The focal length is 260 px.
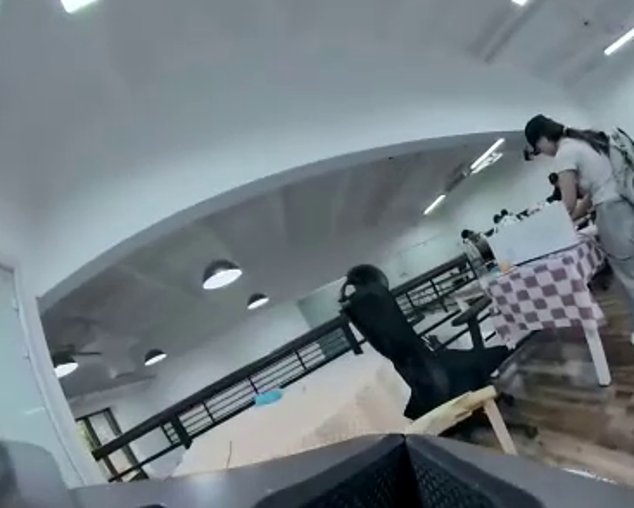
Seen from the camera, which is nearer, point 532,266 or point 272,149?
point 532,266

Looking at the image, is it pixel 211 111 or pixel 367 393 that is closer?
pixel 367 393

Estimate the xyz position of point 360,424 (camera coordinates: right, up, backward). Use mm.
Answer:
(88, -428, -573)

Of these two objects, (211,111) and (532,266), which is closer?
(532,266)

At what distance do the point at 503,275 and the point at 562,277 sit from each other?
0.378 metres

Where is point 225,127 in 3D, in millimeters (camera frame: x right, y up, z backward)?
(-712, 949, -2014)

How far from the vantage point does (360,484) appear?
62mm

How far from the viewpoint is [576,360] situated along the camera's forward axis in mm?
1003

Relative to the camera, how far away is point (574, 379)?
872mm

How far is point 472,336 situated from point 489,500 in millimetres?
1134

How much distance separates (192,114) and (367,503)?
2.401m

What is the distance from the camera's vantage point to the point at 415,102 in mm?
2374

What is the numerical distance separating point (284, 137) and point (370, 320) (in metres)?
1.668

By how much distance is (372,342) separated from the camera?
103.1 cm

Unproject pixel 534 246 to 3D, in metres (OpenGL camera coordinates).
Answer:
(1.110, 0.093, -1.070)

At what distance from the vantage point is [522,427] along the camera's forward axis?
79.6 cm

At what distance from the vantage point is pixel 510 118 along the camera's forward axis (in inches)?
103.35

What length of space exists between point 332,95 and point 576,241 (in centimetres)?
214.5

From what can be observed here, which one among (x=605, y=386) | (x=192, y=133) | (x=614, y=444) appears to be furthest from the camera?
(x=192, y=133)

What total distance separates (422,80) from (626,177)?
226.9cm

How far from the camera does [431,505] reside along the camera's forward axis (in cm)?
6.0

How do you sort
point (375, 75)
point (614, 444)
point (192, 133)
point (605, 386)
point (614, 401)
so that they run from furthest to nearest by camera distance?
point (375, 75)
point (192, 133)
point (605, 386)
point (614, 401)
point (614, 444)

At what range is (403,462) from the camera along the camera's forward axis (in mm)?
77
